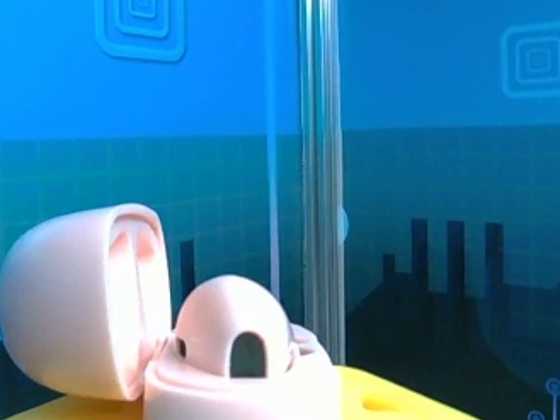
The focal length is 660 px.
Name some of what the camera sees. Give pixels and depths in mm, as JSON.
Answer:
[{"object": "blue back wall", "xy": [537, 186], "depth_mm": 714}, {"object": "vertical metal post", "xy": [317, 16], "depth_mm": 808}]

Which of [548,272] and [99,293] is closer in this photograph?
[99,293]

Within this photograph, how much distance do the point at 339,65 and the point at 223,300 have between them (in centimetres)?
78.5

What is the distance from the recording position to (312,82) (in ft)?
2.687

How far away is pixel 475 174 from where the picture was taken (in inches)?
29.50

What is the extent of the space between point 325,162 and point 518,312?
0.906 ft

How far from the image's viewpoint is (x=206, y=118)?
2.277 ft

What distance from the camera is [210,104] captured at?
69.8 centimetres

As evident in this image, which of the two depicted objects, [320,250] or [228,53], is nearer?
[228,53]

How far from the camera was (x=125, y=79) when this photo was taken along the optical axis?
0.602 meters

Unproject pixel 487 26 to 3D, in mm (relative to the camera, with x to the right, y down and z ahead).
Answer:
(224, -199, 721)

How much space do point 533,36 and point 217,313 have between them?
711 mm

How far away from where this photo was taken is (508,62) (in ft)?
2.342

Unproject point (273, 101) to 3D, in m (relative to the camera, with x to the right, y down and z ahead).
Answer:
(-0.009, -0.130, 0.787)

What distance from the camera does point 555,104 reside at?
694mm

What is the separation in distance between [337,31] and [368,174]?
182 mm

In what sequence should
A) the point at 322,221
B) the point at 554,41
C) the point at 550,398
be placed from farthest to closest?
1. the point at 322,221
2. the point at 550,398
3. the point at 554,41

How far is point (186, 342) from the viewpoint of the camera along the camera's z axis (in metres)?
0.068
